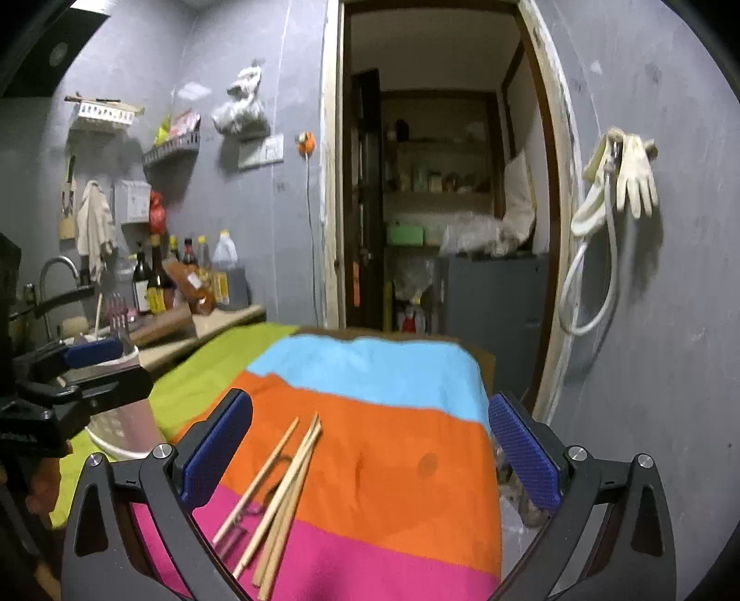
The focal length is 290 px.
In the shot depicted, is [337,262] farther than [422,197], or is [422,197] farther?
[422,197]

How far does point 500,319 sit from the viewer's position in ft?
3.573

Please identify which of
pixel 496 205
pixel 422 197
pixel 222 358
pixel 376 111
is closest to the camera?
pixel 222 358

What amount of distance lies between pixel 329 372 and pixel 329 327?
17.73 inches

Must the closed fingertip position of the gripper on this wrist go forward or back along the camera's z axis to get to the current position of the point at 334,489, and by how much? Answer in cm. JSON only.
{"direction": "forward", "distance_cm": 9.0}

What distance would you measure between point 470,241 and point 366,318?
714 millimetres

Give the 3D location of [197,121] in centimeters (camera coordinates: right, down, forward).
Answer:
(-64.2, -70.6, 75.5)

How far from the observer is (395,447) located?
27.3cm

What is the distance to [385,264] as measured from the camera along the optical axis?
200.5cm

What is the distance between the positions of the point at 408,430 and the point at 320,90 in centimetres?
91.5

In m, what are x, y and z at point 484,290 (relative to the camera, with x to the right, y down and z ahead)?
(0.469, -0.075, 1.071)

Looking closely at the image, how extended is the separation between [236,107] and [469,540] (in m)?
1.069

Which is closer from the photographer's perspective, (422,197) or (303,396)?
(303,396)

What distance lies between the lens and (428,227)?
6.445 feet

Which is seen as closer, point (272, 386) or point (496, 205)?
point (272, 386)

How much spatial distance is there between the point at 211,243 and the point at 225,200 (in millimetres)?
160

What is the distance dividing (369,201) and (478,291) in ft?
2.640

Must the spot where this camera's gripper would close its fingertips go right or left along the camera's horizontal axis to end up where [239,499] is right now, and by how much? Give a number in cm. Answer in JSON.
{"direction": "left", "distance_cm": 11.8}

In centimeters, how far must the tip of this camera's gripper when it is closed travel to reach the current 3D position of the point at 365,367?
31.2

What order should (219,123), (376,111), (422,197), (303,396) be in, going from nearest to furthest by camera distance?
1. (303,396)
2. (219,123)
3. (376,111)
4. (422,197)

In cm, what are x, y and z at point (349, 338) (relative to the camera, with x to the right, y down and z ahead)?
(-3.5, 5.8, 55.7)

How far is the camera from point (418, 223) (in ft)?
6.493

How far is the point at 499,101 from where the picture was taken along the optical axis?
1.457 meters

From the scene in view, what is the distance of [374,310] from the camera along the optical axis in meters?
1.643

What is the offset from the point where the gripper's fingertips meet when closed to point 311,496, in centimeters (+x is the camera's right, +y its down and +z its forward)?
(-5.1, 13.1, 8.1)

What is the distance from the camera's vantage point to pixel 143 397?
113 mm

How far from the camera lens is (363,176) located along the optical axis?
147.8 cm
